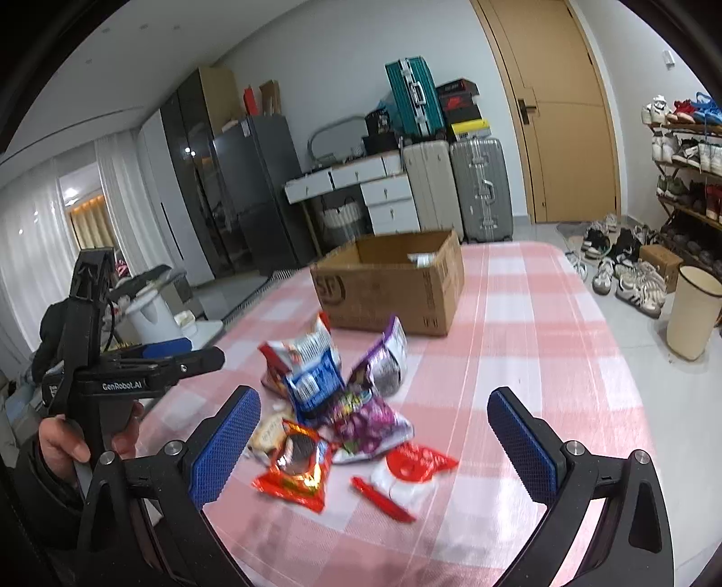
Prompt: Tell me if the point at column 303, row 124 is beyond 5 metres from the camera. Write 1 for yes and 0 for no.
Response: 0

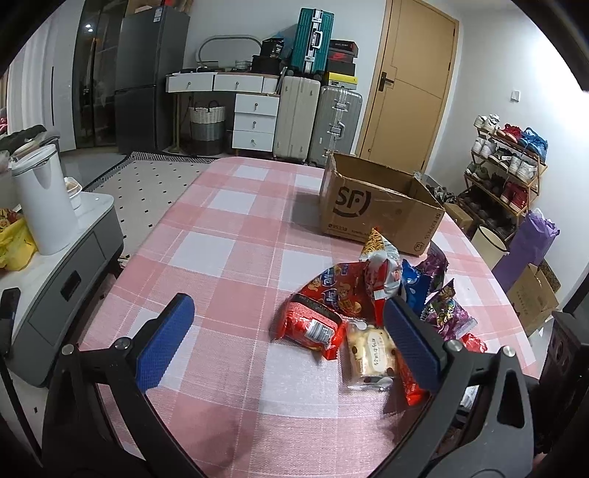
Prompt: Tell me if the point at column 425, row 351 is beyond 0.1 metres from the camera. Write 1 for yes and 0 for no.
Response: 0

